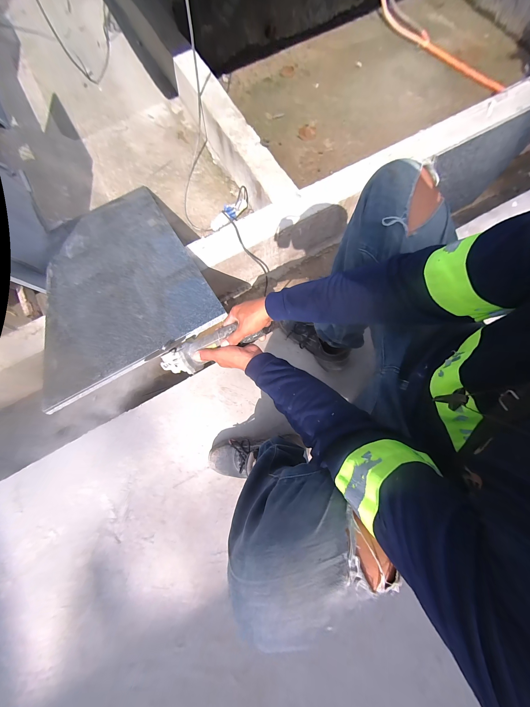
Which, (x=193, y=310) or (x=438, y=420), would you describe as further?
(x=193, y=310)

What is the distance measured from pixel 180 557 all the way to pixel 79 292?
2.877ft

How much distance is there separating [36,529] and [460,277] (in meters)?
1.159

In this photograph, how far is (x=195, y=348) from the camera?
0.536 m

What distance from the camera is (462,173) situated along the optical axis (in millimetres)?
976

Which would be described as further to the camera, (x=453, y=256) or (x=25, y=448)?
(x=25, y=448)

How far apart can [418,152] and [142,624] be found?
1.811 m

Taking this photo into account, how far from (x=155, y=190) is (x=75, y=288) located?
2.270 feet

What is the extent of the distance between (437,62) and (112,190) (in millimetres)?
1846

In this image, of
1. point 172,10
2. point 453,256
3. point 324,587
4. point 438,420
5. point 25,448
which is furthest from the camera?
point 172,10

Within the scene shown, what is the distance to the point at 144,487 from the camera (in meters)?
0.693

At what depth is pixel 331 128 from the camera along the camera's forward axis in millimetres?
1189

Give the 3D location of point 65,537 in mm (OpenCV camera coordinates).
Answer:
(-578, 533, 666)

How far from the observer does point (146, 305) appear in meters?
0.670

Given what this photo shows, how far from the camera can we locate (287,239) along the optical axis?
87.9 centimetres

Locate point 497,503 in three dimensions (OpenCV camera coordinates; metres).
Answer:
(0.159, 0.103, 0.157)

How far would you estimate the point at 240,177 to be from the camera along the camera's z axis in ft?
3.349

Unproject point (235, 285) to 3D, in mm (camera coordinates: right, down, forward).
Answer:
(-131, -296, 1007)

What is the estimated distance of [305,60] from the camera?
1.277 meters

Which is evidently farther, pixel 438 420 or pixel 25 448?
pixel 25 448

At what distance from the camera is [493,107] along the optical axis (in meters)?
0.918

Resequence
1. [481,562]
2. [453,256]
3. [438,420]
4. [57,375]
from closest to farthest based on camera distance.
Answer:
[481,562] → [453,256] → [438,420] → [57,375]

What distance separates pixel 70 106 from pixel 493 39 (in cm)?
241.1
